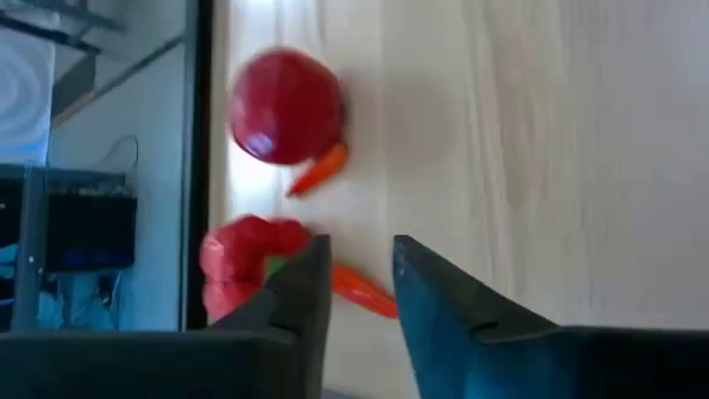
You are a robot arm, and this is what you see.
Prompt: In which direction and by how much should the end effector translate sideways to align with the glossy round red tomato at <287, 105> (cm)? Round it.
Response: left: 3

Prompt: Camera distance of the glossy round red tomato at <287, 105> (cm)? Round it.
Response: 20

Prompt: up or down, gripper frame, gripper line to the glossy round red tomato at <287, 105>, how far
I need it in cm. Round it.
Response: up: 3

